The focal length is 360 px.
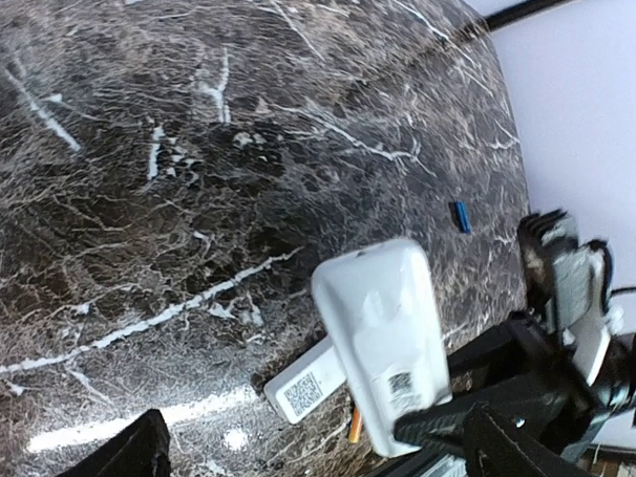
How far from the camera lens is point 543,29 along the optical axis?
621 mm

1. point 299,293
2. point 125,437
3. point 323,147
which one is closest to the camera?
point 125,437

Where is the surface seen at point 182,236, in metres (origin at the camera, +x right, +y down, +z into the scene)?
(-0.092, -0.001, 0.233)

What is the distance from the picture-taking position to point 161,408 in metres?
0.210

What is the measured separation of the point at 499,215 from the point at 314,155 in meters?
0.373

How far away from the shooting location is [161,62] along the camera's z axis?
229mm

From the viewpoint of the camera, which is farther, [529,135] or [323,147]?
[529,135]

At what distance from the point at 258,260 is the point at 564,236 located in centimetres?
20.5

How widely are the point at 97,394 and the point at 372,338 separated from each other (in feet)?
0.585

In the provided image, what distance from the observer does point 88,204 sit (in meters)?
0.195

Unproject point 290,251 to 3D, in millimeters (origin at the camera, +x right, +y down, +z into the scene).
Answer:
(-22, 10, 285)

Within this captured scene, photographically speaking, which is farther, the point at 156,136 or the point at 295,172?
the point at 295,172

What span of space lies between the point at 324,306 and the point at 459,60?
542mm

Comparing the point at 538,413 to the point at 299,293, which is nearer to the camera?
the point at 538,413

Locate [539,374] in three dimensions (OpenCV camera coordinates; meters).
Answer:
(0.114, 0.069, 0.152)

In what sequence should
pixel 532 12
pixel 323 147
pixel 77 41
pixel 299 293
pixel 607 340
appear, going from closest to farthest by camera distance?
pixel 607 340 < pixel 77 41 < pixel 299 293 < pixel 323 147 < pixel 532 12

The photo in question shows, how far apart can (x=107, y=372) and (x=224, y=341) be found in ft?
0.283

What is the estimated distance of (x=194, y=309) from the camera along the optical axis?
23.4cm

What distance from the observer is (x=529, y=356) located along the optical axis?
167 mm

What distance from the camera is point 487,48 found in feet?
2.016

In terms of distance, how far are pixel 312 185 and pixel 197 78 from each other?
0.427ft

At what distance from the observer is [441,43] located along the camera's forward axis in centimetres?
48.6

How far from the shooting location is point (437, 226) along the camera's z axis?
0.414m
